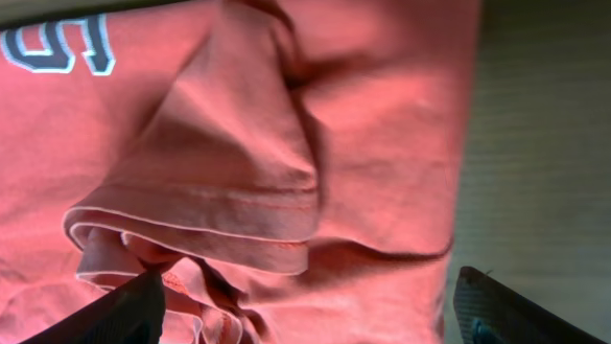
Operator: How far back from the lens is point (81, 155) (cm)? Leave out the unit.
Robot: 17.1
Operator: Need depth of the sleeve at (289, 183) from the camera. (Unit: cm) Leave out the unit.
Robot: 13.8
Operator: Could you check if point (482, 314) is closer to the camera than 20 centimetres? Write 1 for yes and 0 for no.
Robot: 1
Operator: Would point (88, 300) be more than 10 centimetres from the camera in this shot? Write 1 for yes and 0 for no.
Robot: 1
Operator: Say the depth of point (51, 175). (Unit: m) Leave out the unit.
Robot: 0.177
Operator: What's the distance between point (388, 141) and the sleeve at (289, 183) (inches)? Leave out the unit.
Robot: 1.7
